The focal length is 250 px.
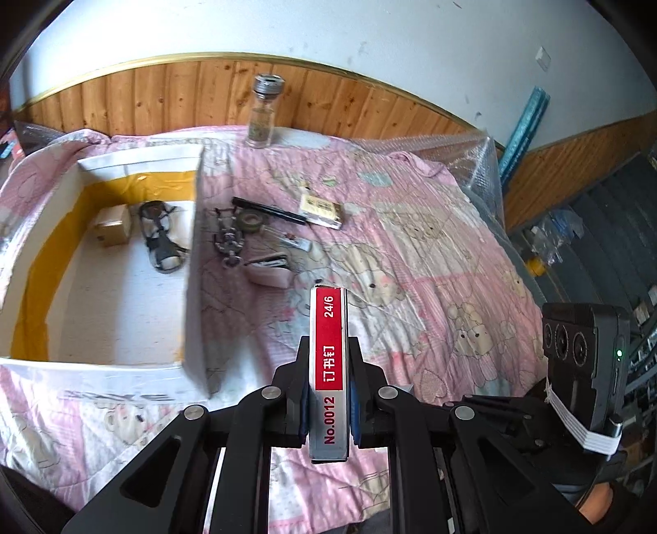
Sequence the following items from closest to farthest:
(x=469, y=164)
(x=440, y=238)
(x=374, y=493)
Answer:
1. (x=374, y=493)
2. (x=440, y=238)
3. (x=469, y=164)

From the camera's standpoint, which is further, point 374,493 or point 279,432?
point 374,493

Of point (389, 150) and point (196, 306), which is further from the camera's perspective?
point (389, 150)

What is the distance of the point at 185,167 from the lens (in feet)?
0.99

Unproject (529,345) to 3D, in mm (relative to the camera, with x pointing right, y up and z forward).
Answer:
(451, -151, 417)

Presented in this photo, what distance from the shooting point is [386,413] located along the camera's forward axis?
0.07 metres

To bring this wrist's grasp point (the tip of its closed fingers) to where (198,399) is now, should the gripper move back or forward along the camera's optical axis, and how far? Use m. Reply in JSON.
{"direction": "forward", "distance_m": 0.075}

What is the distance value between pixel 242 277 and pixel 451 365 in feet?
1.08

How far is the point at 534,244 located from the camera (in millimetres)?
1217

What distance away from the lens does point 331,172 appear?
562mm

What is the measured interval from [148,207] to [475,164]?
102.5 centimetres

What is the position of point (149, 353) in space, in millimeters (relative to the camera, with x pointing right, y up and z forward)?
(-204, -86, 226)

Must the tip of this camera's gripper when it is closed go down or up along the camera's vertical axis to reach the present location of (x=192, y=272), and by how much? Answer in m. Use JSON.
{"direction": "up", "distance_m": 0.040}

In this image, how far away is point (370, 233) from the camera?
1.522 ft

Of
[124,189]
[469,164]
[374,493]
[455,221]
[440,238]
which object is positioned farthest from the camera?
[469,164]

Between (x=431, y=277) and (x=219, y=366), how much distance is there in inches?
14.84

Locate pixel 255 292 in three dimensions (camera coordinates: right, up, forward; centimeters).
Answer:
(-9.4, -1.8, 31.8)

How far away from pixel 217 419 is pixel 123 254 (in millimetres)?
345

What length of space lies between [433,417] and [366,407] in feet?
0.08

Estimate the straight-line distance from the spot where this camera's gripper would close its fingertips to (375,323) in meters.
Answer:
0.22

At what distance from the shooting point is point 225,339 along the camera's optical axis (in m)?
0.27

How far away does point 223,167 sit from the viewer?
464 millimetres

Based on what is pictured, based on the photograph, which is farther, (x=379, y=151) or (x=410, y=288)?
(x=379, y=151)

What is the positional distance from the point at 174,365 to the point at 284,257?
234mm

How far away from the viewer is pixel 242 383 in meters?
0.24

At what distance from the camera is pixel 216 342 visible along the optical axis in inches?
10.34

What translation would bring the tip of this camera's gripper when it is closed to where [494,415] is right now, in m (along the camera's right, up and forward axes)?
(0.121, -0.065, 0.003)
